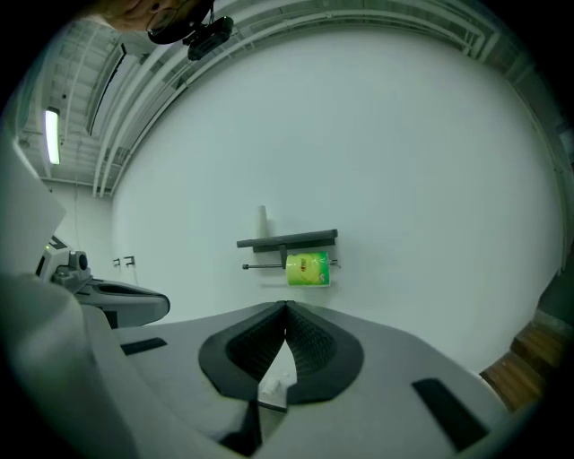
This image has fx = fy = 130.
Operator: For the spot at pixel <298, 174> and the spot at pixel <172, 203>, whose distance to the camera is larger?
Robot: the spot at pixel <172, 203>
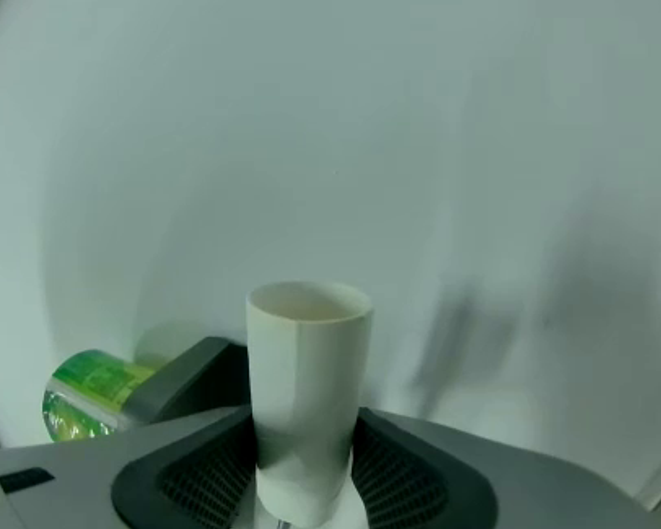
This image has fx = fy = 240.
Operator: For the spot at pixel <490, 254> and the spot at pixel <303, 484>, whose distance to the camera is larger?
Robot: the spot at pixel <490, 254>
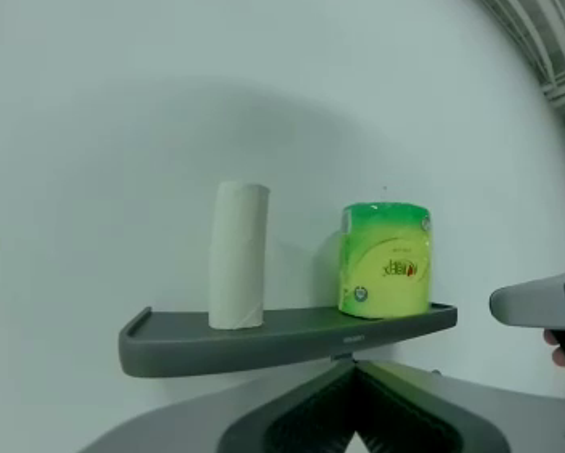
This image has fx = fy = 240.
Operator: For the spot at pixel <395, 52> and the spot at pixel <557, 299>, whose distance to the camera is larger?
Robot: the spot at pixel <395, 52>
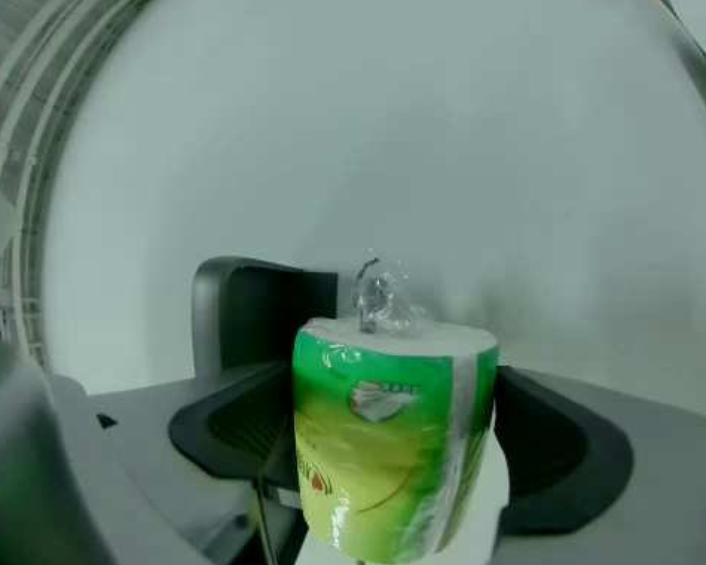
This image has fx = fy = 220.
Operator: For the spot at pixel <259, 55> and the spot at pixel <474, 167>, whose distance to the camera is larger?
Robot: the spot at pixel <259, 55>
